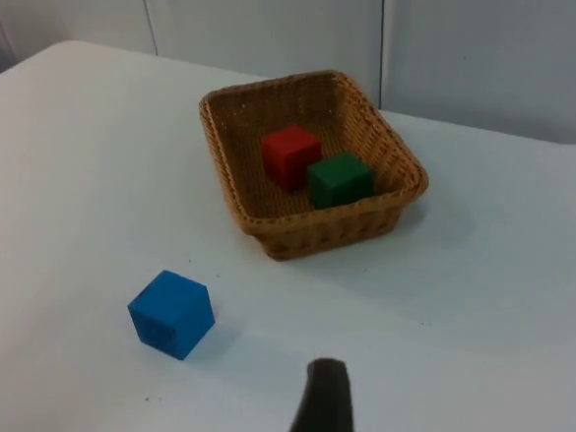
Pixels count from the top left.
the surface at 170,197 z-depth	70.2 centimeters
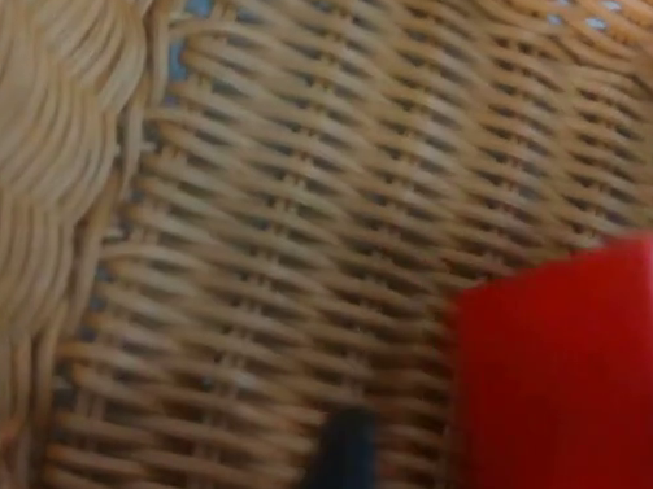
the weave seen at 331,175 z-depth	16.2 centimeters
